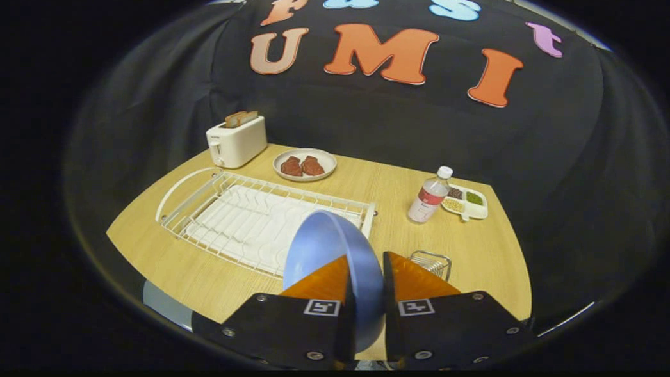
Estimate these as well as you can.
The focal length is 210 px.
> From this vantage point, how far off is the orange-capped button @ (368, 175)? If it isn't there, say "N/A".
N/A
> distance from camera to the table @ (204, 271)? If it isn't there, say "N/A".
~14.0 inches
